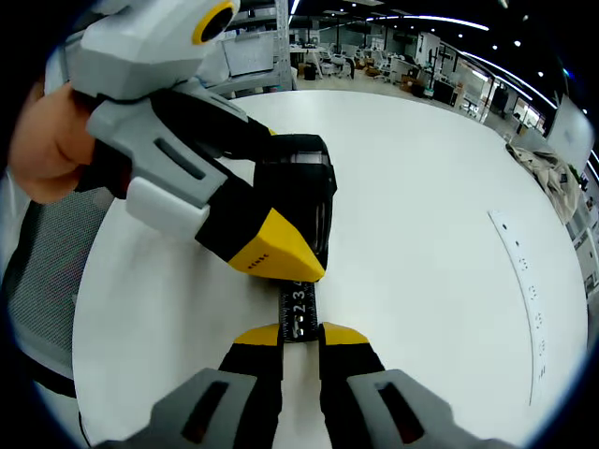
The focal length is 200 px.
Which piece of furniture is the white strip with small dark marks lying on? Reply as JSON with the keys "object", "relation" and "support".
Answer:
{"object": "white strip", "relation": "on", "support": "table"}
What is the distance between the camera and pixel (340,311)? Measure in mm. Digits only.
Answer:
133
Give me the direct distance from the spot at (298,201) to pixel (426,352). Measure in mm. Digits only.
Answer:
145
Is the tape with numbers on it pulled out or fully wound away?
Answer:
The numbered tape is partly pulled out.
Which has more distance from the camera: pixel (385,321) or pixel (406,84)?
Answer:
pixel (406,84)
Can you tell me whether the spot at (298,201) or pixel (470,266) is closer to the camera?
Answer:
spot at (298,201)
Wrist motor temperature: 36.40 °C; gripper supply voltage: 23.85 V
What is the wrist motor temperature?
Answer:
36.40 °C
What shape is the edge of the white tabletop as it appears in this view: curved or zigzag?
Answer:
Curved
